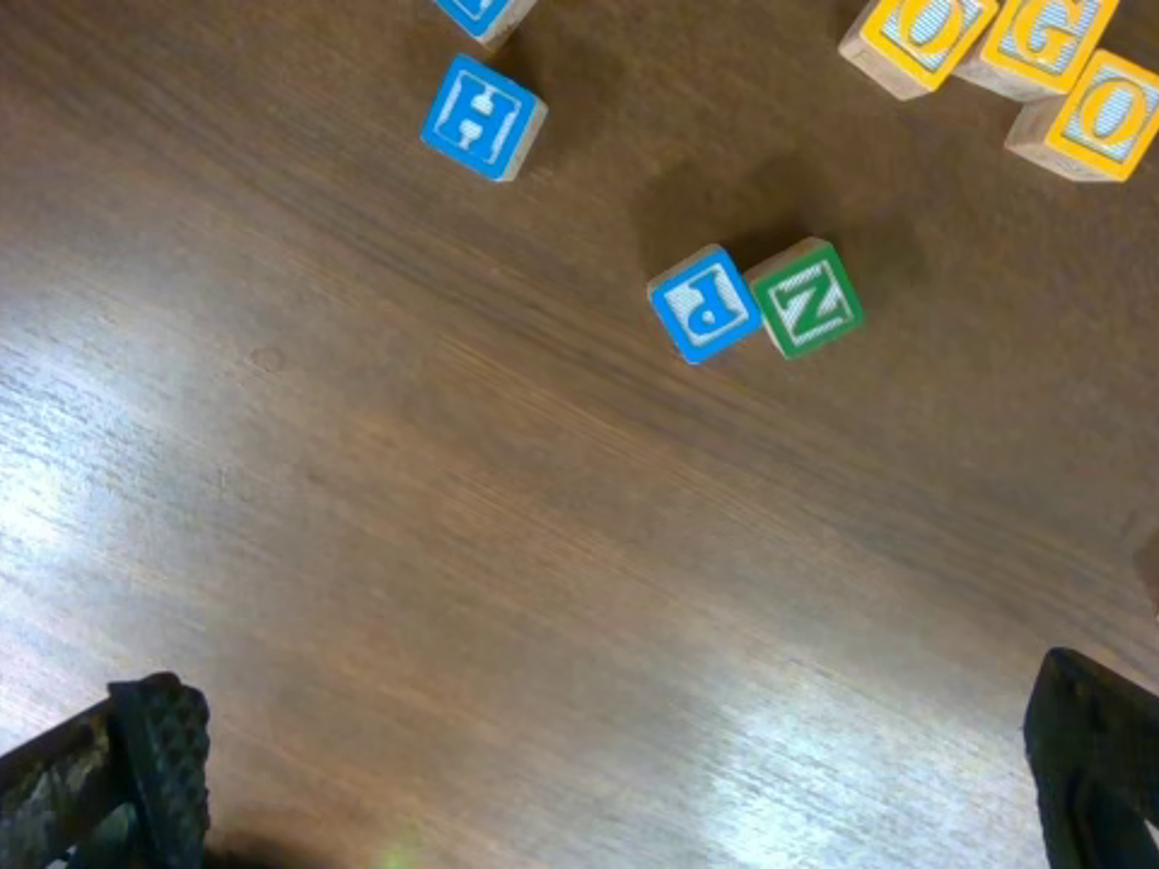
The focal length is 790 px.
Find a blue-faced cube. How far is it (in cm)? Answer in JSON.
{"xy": [486, 112], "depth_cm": 25.4}
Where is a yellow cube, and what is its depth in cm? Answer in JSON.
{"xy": [1082, 133], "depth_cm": 24.3}
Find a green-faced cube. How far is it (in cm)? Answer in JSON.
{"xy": [802, 290], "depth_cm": 26.4}
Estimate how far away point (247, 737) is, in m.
0.379
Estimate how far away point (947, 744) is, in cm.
35.2
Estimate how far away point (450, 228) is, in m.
0.296
